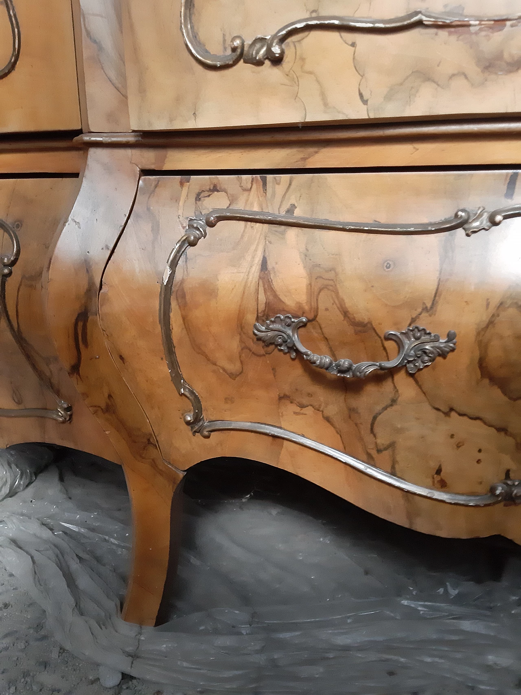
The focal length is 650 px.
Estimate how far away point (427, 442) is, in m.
0.488
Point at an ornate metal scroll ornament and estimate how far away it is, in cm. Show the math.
Location: (405, 340)
Endpoints: (258, 340), (454, 349)
Span in the image = √((454 − 258)² + (349 − 340)²) = 196 px
Actual span ≈ 14.5 cm
Depth = focal length × actual span ÷ span in the image = 650 × 14.5 ÷ 196 = 48.1 cm
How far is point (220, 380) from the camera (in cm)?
53.0
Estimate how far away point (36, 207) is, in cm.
59.6
